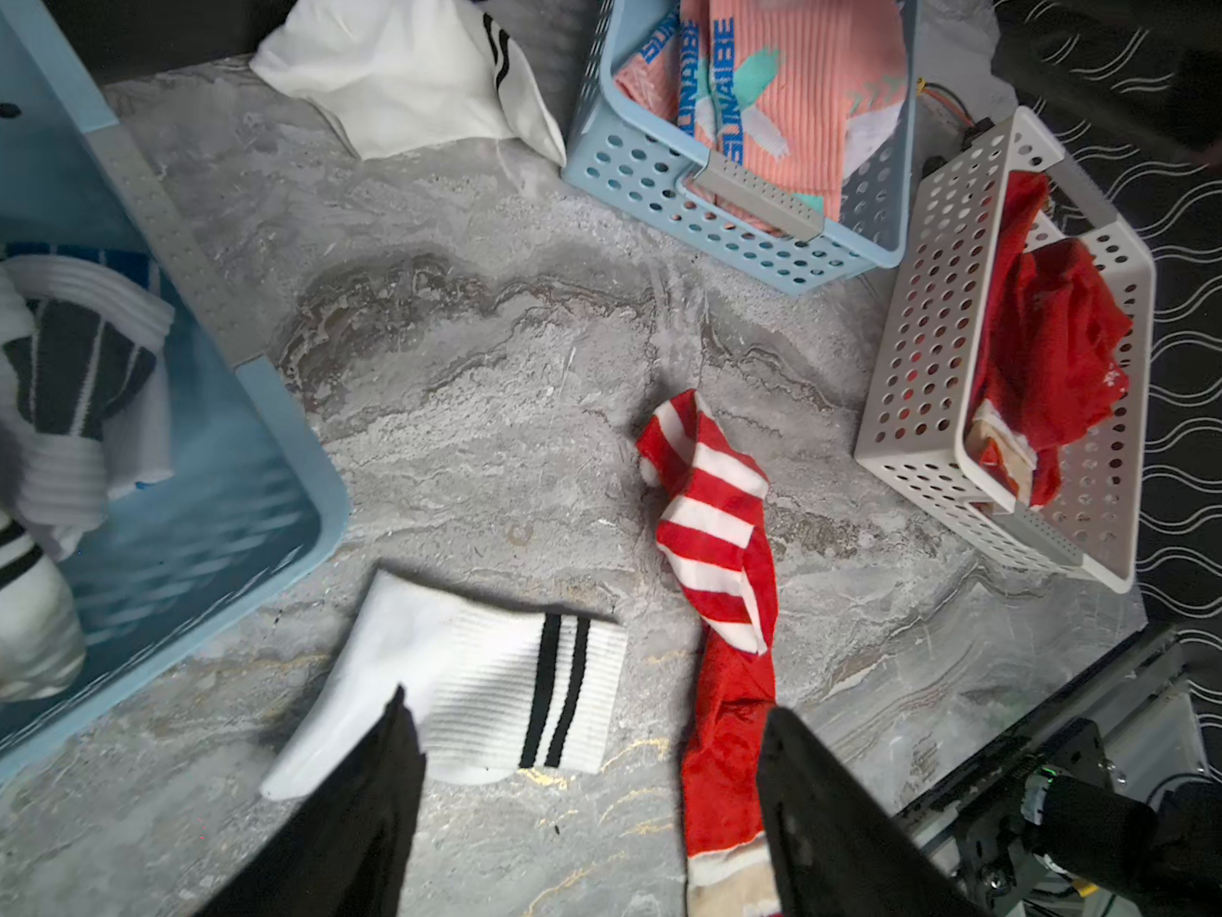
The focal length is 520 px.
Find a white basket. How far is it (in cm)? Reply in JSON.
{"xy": [975, 512], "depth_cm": 37.1}
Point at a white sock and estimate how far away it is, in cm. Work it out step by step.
Location: (507, 678)
Edge pixels: (326, 684), (604, 748)
Apparent size = sqrt((604 - 326)^2 + (748 - 684)^2) = 285 px
Real size: about 14.2 cm
Distance = focal length * real size / apparent size = 520 * 14.2 / 285 = 25.9 cm
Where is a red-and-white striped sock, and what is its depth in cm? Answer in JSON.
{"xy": [710, 535], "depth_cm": 29.4}
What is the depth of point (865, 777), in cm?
36.4
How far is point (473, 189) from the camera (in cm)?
30.1
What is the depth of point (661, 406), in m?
0.317
